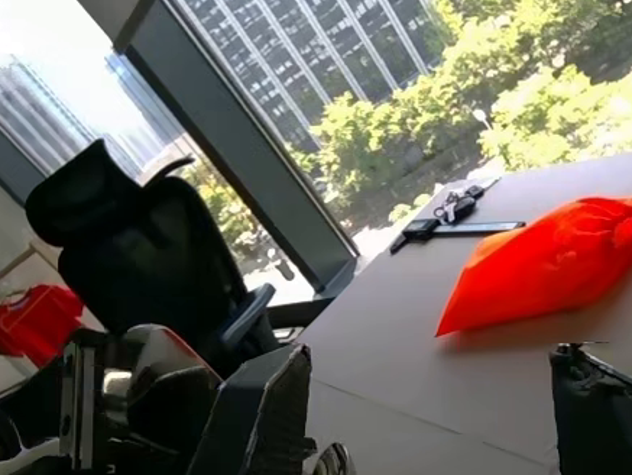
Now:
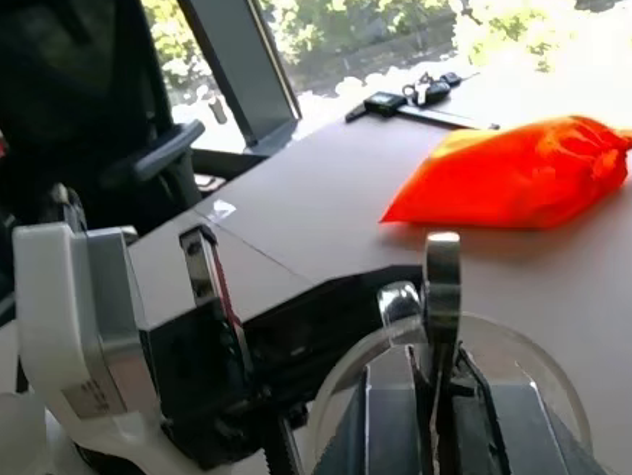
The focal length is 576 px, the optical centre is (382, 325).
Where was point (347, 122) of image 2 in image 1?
[392, 253]
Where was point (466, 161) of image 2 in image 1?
[496, 263]
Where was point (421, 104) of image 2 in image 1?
[452, 222]
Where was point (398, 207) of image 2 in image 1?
[448, 319]
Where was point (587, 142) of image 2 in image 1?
[600, 219]
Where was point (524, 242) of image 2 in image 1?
[568, 323]
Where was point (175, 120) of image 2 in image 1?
[249, 288]
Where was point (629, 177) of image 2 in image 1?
out of view
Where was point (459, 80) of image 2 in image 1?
[482, 191]
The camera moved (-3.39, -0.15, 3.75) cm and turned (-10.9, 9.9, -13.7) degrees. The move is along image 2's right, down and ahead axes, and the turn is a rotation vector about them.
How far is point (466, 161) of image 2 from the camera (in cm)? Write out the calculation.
In image 1: (496, 263)
Lens distortion: small
With the camera's turn undone = (496, 263) rotated by (10.9, -9.9, 13.7) degrees = (423, 170)
Disparity in x = 423 - 466 = -43 px
Pixels from centre = 423 - 382 = 41 px
Depth = (focal length · move right - pixels from centre · move ahead) / disparity = (576 · (-3.39) - 41 · 3.75) / (-43) = (-1952.64 - 153.75) / (-43) = -2106.39 / (-43) = 49.0 cm
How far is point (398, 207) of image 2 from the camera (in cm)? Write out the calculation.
In image 1: (448, 319)
Lens distortion: small
With the camera's turn undone = (448, 319) rotated by (10.9, -9.9, 13.7) degrees = (362, 213)
Disparity in x = 362 - 398 = -36 px
Pixels from centre = 362 - 382 = -20 px
Depth = (focal length · move right - pixels from centre · move ahead) / disparity = (576 · (-3.39) - (-20) · 3.75) / (-36) = (-1952.64 - (-75)) / (-36) = -1877.64 / (-36) = 52.2 cm
